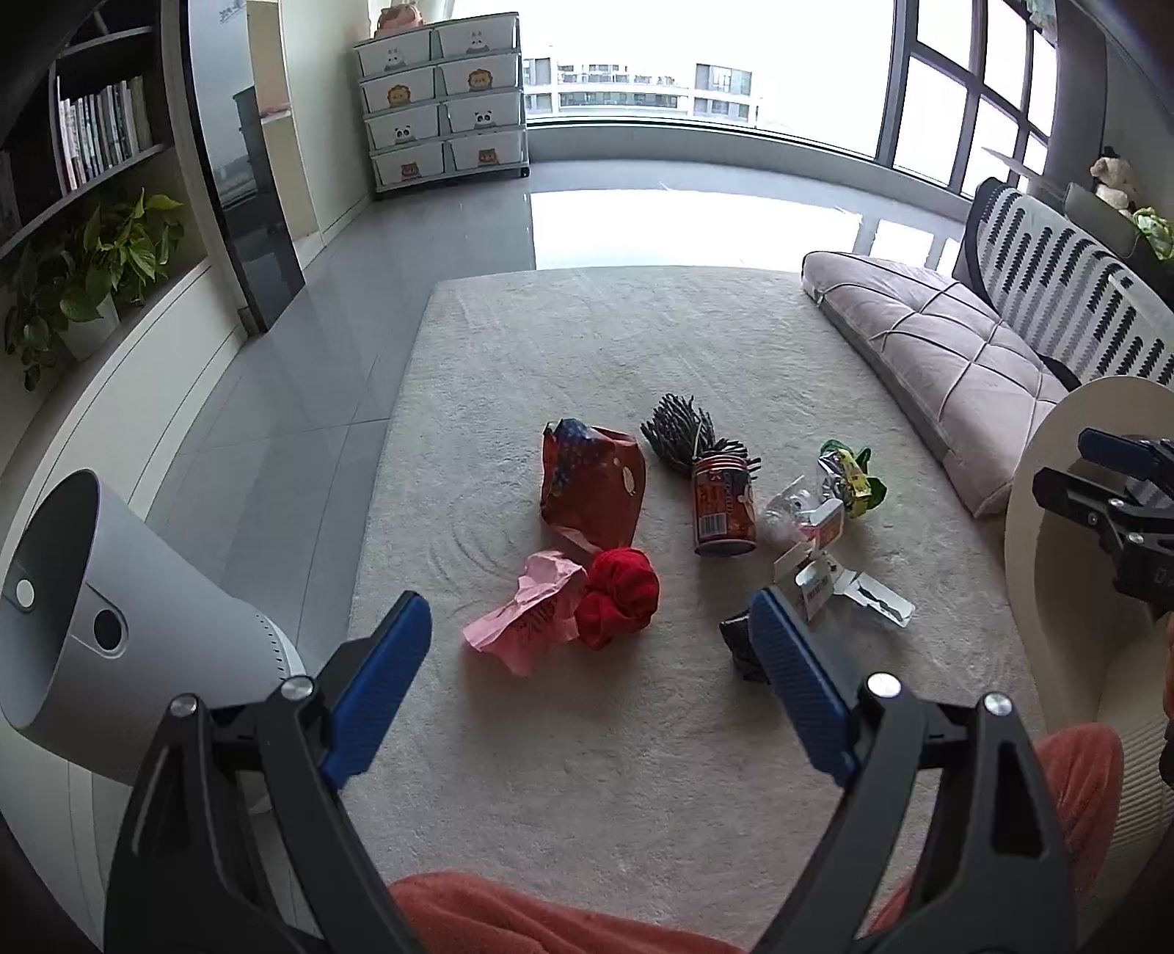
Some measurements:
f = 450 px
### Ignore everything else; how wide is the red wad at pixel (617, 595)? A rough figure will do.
Probably around 6 centimeters.

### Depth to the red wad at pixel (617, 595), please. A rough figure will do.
About 36 centimeters from the camera.

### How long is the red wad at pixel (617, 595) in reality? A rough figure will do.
It comes to about 9 centimeters.

